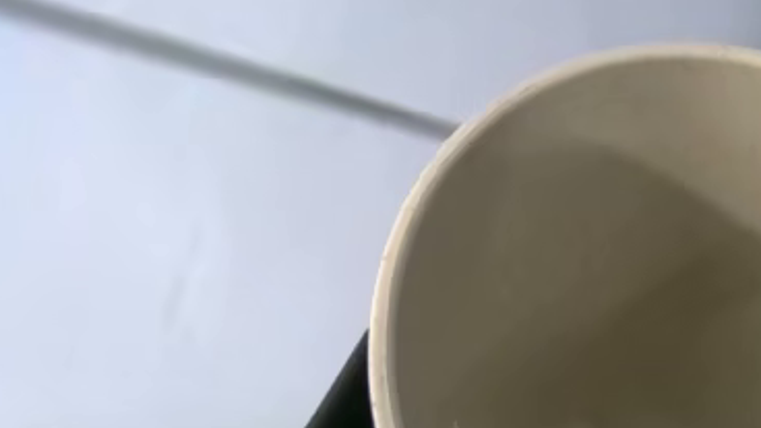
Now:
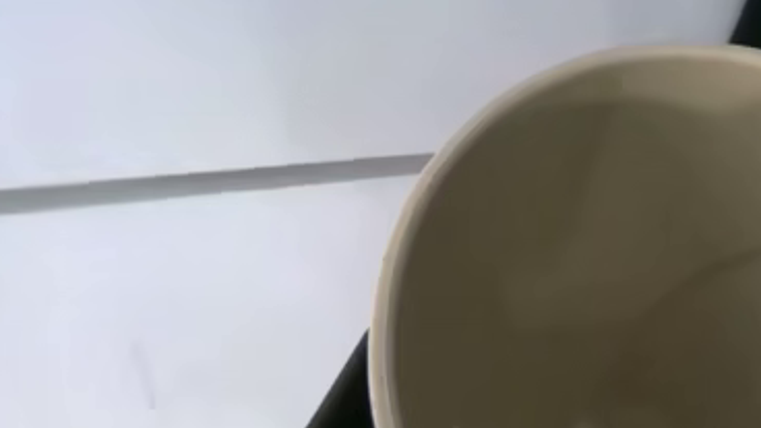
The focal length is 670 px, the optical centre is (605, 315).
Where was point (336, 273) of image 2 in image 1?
[386, 220]
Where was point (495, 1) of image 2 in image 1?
[609, 38]
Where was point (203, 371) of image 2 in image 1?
[223, 276]
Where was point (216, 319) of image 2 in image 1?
[262, 229]
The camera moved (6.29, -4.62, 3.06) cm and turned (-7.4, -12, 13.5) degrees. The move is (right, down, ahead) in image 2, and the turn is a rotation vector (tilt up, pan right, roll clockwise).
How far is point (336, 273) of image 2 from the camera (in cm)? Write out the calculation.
In image 1: (386, 220)
Lens distortion: small
Corrected for the turn = (386, 220) rotated by (7.4, 12, -13.5) degrees = (504, 174)
Shift in x = 504 − 336 = 168 px
Pixels from centre = 504 − 605 = -101 px
Depth = (focal length × move right − pixels from centre × move ahead) / shift = (670 × 6.29 − (-101) × 3.06) / 168 = (4214.3 − (-309.06)) / 168 = 4523.36 / 168 = 26.9 cm
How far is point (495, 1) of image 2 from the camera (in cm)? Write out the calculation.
In image 1: (609, 38)
Lens distortion: small
Corrected for the turn = (609, 38) rotated by (7.4, 12, -13.5) degrees = (674, -84)
Shift in x = 674 − 495 = 179 px
Pixels from centre = 674 − 605 = 69 px
Depth = (focal length × move right − pixels from centre × move ahead) / shift = (670 × 6.29 − 69 × 3.06) / 179 = (4214.3 − 211.14) / 179 = 4003.16 / 179 = 22.4 cm
